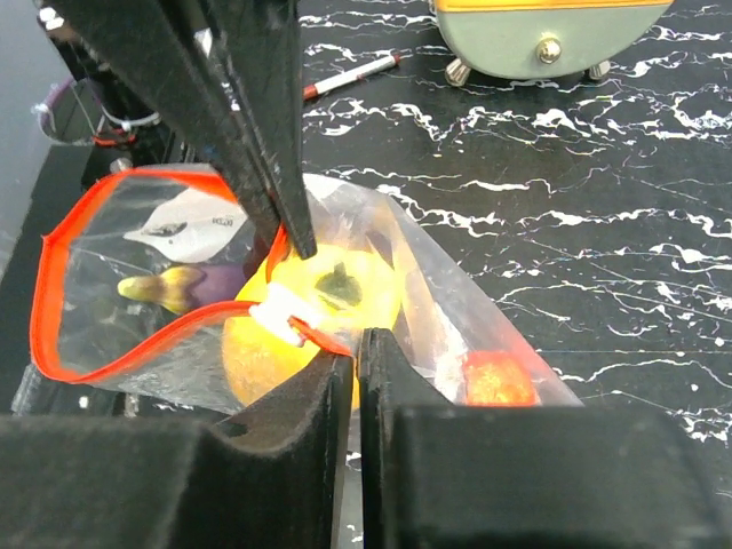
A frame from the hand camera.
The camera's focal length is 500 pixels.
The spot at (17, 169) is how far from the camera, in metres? 0.468 m
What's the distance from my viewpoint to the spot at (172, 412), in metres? 0.357 m
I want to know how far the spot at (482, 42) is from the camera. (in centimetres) 46.0 cm
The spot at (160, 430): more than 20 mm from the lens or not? yep
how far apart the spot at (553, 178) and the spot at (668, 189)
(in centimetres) 10.9 cm
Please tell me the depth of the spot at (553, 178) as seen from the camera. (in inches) 18.1 in
